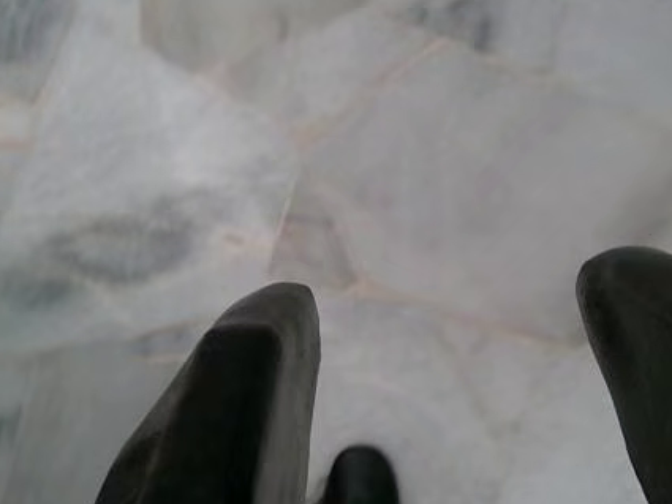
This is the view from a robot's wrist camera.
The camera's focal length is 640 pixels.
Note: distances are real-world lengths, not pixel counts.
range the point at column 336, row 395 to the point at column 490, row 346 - 16.5 cm
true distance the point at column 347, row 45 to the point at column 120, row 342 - 41.5 cm
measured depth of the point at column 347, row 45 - 73.8 cm
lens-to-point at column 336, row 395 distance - 64.9 cm
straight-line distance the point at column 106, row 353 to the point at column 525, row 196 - 48.0 cm
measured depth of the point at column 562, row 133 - 67.9 cm
